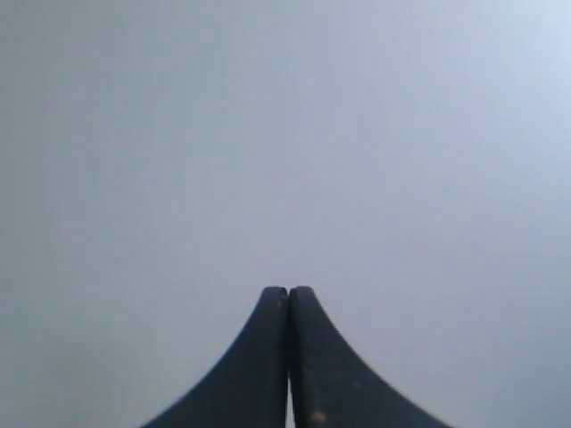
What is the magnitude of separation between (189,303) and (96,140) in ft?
0.717

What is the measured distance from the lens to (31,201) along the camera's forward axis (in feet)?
1.678

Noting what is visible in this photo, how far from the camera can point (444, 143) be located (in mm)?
520

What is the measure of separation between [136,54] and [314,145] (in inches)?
8.92

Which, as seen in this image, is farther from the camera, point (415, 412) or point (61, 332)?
point (61, 332)

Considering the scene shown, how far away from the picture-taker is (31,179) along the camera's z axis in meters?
0.509

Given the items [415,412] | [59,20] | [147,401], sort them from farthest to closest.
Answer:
[147,401]
[59,20]
[415,412]

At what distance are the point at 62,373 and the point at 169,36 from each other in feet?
1.362

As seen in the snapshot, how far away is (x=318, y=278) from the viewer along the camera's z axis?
1.740 ft

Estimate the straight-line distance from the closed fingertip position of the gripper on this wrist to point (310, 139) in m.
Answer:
0.408

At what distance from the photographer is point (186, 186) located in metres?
0.515

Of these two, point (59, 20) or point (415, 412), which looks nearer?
point (415, 412)

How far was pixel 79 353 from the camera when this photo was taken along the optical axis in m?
0.527

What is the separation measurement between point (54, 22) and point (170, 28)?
128mm

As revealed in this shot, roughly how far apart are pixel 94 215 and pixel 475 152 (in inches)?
17.79

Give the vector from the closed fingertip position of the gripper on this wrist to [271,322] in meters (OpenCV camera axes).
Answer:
(-0.004, -0.007, -0.026)

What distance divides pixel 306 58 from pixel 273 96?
2.27 inches

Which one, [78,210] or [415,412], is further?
[78,210]

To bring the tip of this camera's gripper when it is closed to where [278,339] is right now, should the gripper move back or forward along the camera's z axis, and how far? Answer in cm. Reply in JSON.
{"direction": "back", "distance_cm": 3.1}

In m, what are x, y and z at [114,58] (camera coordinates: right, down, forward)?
(-0.192, -0.157, 0.501)

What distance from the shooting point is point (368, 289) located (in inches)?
21.02

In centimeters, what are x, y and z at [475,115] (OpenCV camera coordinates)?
(22.4, -9.5, 51.7)

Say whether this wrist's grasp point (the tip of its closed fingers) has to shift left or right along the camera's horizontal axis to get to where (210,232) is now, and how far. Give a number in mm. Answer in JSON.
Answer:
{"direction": "left", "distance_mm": 89}

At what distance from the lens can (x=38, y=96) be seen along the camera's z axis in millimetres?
502

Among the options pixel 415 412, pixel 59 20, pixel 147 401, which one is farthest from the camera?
pixel 147 401

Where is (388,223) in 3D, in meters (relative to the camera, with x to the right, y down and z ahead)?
(0.125, 0.032, 0.527)

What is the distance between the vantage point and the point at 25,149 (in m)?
0.507
